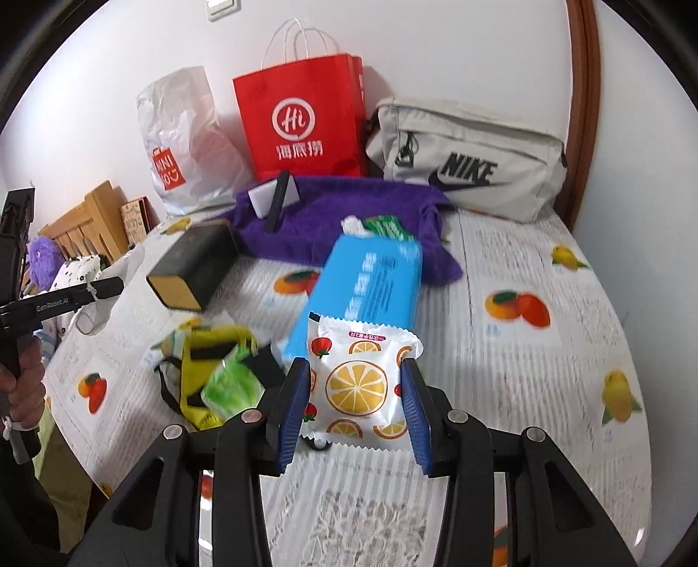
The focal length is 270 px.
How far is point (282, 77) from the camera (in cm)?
35.1
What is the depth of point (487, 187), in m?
0.376
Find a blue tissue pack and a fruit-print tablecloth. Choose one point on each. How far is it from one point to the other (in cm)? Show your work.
Blue tissue pack: at (371, 288), depth ~ 21.8 cm
Fruit-print tablecloth: at (545, 371), depth ~ 20.5 cm
Gap in the image plane ~ 18.9 cm
Depth gap = 21.8 - 20.5 = 1.3 cm
Distance = sqrt(gap in the image plane**2 + depth gap**2) = sqrt(18.9**2 + 1.3**2) = 18.9 cm
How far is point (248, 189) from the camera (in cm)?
46.5
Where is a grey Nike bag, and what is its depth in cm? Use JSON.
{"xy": [471, 162], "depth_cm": 36.2}
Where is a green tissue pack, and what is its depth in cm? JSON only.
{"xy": [229, 384], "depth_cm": 17.3}
